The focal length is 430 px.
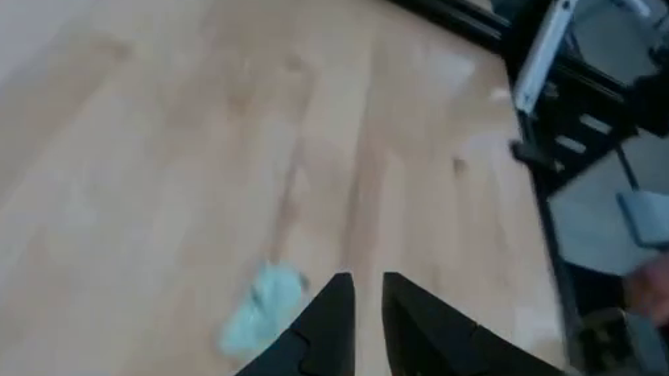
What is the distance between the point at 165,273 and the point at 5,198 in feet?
0.302

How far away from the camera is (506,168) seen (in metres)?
0.435

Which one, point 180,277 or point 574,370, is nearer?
point 180,277

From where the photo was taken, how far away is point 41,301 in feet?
0.653

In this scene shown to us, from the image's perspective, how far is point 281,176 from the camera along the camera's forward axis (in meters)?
0.308

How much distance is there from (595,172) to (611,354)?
49.0 cm

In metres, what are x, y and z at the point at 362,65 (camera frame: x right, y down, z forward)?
(0.028, -0.124, 0.443)

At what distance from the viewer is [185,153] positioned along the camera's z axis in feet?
0.941

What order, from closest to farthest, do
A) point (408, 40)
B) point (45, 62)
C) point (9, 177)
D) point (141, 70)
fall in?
point (9, 177)
point (45, 62)
point (141, 70)
point (408, 40)

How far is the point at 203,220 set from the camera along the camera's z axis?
261mm

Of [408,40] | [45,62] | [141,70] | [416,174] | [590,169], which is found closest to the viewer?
[45,62]

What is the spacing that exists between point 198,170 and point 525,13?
50.2 centimetres

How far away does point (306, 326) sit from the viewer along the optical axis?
0.244 ft

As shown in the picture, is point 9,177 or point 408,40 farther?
point 408,40

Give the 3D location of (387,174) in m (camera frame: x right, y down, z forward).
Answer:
(0.043, -0.010, 0.356)

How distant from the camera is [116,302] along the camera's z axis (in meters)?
0.212

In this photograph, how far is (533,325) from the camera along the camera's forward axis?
317 millimetres

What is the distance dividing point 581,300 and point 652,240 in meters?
0.289

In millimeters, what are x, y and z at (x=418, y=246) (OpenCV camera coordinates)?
(63, 44, 320)

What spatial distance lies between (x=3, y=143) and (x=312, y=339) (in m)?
0.257

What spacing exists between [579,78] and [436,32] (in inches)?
9.39

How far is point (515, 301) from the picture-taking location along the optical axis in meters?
0.325
